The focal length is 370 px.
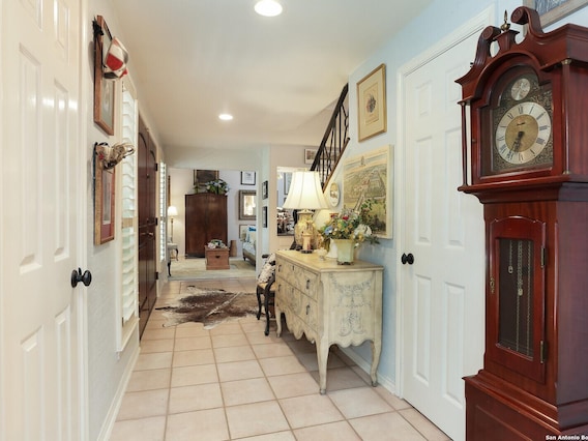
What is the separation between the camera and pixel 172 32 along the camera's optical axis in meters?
2.49

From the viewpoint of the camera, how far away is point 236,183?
425 inches

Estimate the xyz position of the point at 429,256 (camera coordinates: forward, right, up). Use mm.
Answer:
(2106, 777, -205)

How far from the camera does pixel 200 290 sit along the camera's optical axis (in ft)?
19.2

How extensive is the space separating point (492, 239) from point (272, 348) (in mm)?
2390

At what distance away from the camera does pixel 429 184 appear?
2.10 meters

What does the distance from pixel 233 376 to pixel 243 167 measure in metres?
4.69

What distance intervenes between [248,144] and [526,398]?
5514 millimetres

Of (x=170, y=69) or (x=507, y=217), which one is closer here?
(x=507, y=217)

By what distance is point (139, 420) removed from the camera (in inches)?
84.5

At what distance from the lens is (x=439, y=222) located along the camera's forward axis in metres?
2.02

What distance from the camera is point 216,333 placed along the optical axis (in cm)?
375

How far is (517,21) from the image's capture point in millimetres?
1209

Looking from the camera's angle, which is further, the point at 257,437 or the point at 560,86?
the point at 257,437

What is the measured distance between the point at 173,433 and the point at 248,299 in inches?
126

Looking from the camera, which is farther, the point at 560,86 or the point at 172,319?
the point at 172,319

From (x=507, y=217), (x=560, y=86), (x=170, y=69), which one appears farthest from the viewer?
(x=170, y=69)

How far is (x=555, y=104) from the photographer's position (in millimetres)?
1126

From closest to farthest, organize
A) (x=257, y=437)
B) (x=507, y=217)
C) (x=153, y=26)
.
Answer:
(x=507, y=217) → (x=257, y=437) → (x=153, y=26)

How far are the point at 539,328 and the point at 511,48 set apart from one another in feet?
3.13

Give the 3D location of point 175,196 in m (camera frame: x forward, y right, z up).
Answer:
(10.39, -3.29, 0.68)

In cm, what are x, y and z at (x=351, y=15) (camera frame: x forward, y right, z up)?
(224, 35, 125)

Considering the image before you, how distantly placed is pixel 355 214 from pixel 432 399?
125 centimetres
